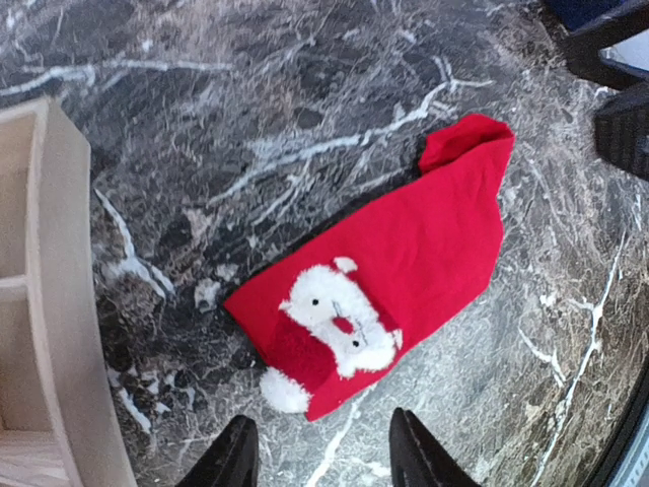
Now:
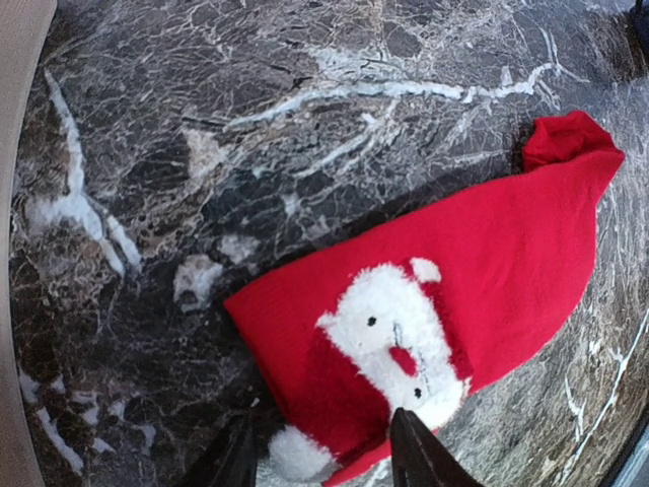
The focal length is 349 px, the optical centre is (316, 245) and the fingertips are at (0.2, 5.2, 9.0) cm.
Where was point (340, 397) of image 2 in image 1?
[301, 350]
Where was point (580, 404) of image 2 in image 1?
[549, 352]
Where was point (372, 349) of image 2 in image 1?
[320, 320]
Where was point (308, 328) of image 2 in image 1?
[274, 311]
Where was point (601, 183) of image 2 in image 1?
[498, 166]
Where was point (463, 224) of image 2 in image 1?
[368, 229]
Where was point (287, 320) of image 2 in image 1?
[260, 308]
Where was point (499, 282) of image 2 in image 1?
[410, 262]
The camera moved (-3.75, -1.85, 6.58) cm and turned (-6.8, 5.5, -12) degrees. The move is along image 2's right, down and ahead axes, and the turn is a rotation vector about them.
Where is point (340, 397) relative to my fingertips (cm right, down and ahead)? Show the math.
In image 1: (301, 350)
Lens distortion: small
With the camera's turn undone = (301, 350) rotated by (6.8, -5.5, 12) degrees = (251, 299)
Parallax in y = 299 − 397 = -98 px
Pixels from centre = 299 − 245 = 54 px
Depth = (focal length × move down − pixels from centre × move ahead) / parallax = (349 × (-1.85) − 54 × 6.58) / (-98) = (-645.65 − 355.32) / (-98) = -1000.97 / (-98) = 10.2 cm
Right of the camera ≈ 0.7 cm
Down from the camera ≈ 4.8 cm
Offset = (right, down, depth) − fingertips = (0.7, 4.8, 10.2) − (0.2, 5.2, 9.0) = (0.5, -0.4, 1.2) cm
Is that point where the fingertips would close? maybe
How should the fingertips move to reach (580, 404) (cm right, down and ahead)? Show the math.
In image 1: (549, 352)
Lens distortion: too large to triangulate
Estimated depth ≈ 15.9 cm
Right of the camera ≈ 16.6 cm
Down from the camera ≈ 10.0 cm
Offset = (right, down, depth) − fingertips = (16.6, 10.0, 15.9) − (0.2, 5.2, 9.0) = (16.4, 4.8, 6.9) cm
Is that point where the fingertips would close? no
